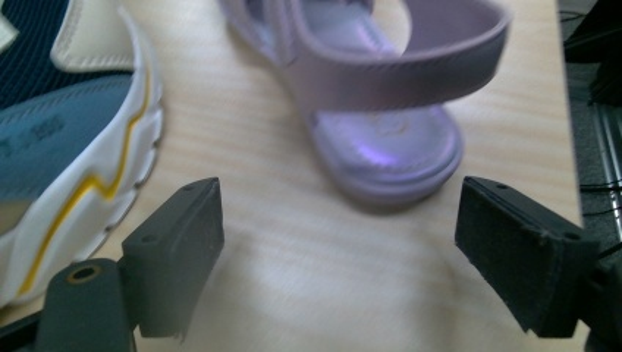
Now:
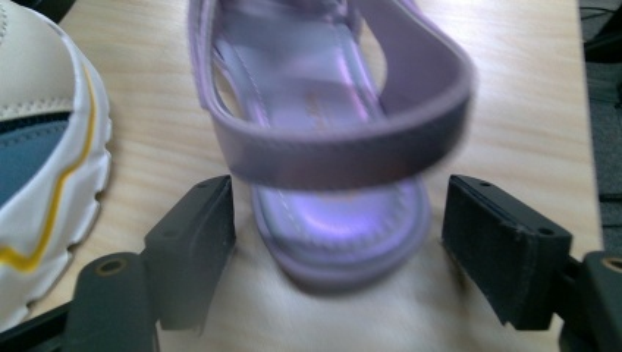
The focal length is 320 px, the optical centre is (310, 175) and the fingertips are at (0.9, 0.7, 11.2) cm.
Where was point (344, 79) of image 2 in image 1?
[366, 45]
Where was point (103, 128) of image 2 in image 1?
[156, 87]
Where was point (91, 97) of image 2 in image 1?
[146, 60]
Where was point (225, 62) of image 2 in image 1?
[263, 39]
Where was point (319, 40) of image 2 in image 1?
[337, 17]
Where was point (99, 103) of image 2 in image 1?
[152, 66]
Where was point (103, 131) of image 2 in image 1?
[156, 90]
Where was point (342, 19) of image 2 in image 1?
[356, 0]
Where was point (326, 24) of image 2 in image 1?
[339, 5]
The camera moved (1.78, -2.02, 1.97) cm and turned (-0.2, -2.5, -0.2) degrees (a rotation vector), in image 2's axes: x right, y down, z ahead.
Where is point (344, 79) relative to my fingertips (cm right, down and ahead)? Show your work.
In image 1: (366, 45)
Lens distortion: small
Without the rotation = (366, 45) rotated by (0.2, 2.5, 0.2) degrees = (381, 43)
Shift in x = 381 - 344 = 37 px
Pixels from centre = 381 - 310 = 71 px
Depth = (focal length × move right - pixels from centre × move ahead) / shift = (320 × 1.78 - 71 × 1.97) / 37 = (569.6 - 139.87) / 37 = 429.73 / 37 = 11.6 cm
Right of the camera = (x - centre x) × depth / focal length = (344 - 310) × 11.6 / 320 = 1.2 cm
Down from the camera = (y - centre y) × depth / focal length = (79 - 175) × 11.6 / 320 = -3.5 cm
From the fingertips = (right, down, depth) - fingertips = (1.2, -3.5, 11.6) - (0.9, 0.7, 11.2) = (0.3, -4.2, 0.4) cm
Would the fingertips close on that exact spot? no
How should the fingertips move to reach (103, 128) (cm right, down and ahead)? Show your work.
In image 1: (156, 87)
Lens distortion: small
Without the rotation = (156, 87) rotated by (0.2, 2.5, 0.2) degrees = (173, 87)
Shift in x = 173 - 103 = 70 px
Pixels from centre = 173 - 310 = -137 px
Depth = (focal length × move right - pixels from centre × move ahead) / shift = (320 × 1.78 - (-137) × 1.97) / 70 = (569.6 - (-269.89)) / 70 = 839.49 / 70 = 12.0 cm
Right of the camera = (x - centre x) × depth / focal length = (103 - 310) × 12.0 / 320 = -7.8 cm
Down from the camera = (y - centre y) × depth / focal length = (128 - 175) × 12.0 / 320 = -1.8 cm
From the fingertips = (right, down, depth) - fingertips = (-7.8, -1.8, 12.0) - (0.9, 0.7, 11.2) = (-8.7, -2.5, 0.8) cm
Would the fingertips close on that exact spot? no
